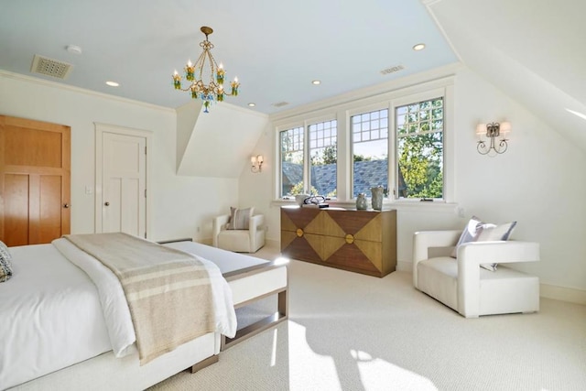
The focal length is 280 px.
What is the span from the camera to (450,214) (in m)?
3.58

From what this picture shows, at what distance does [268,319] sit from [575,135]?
127 inches

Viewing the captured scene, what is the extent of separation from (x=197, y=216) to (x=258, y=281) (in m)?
4.00

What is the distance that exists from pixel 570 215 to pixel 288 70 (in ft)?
11.6

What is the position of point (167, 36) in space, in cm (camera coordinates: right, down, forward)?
(-126, -160, 278)

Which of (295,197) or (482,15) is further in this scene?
(295,197)

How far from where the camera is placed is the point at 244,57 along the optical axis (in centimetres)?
324

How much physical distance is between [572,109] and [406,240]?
7.72 ft

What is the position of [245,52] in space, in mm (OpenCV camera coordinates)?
(-533, -1615, 3127)

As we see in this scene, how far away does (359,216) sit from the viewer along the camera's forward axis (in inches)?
151

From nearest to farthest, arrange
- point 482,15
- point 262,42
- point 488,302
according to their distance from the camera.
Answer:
point 482,15 → point 488,302 → point 262,42

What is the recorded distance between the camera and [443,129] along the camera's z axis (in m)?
3.68

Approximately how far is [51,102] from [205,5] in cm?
329

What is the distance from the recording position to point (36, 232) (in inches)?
148

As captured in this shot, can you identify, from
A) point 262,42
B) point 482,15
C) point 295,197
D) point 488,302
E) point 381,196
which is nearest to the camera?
point 482,15

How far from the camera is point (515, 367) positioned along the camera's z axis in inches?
69.7

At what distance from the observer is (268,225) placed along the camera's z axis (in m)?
5.79

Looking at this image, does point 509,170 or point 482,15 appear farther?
point 509,170

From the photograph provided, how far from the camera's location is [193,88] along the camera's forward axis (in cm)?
262

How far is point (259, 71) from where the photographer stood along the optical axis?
365 centimetres

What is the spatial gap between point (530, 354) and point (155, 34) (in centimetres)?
412

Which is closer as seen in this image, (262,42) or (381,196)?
(262,42)

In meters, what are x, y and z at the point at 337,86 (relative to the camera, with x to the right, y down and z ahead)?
(0.68, -1.66, 4.21)
